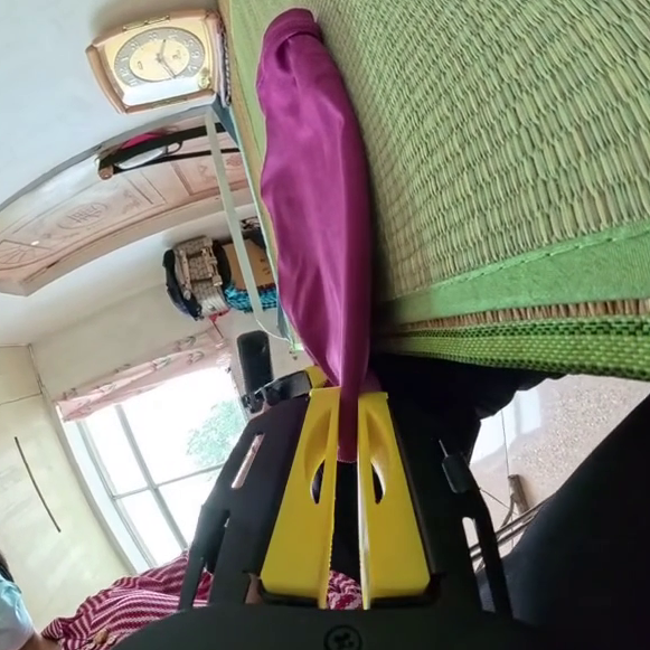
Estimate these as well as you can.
What's the straight distance from point (224, 443) over to point (405, 531)? (Unit: feet) 9ft
What's the straight distance from point (103, 414) over to point (130, 533)? (Unit: feet) 4ft
What's the straight distance from point (194, 275) over to point (102, 302)? (Unit: feet) 3ft
I need to know if point (78, 278) is closer than 4ft to the camera. Write 1 for yes and 0 for no. 0
Point (102, 302) is how far from the camera? (Unit: feet) 7ft
